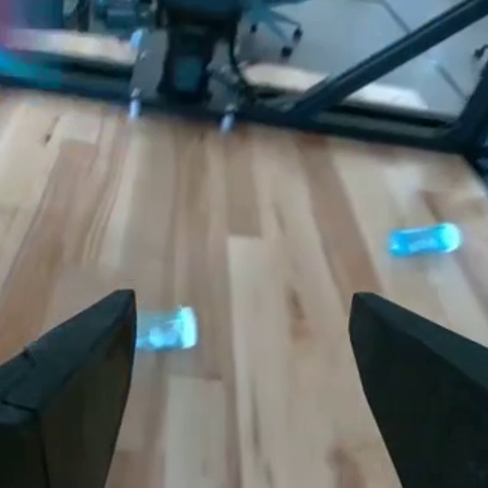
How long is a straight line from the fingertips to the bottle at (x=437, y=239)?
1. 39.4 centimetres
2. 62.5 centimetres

1

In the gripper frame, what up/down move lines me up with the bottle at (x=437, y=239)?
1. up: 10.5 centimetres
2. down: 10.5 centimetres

2

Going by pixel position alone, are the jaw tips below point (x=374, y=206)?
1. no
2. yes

2

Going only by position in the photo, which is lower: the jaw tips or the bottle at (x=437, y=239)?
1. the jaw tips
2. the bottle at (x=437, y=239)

1

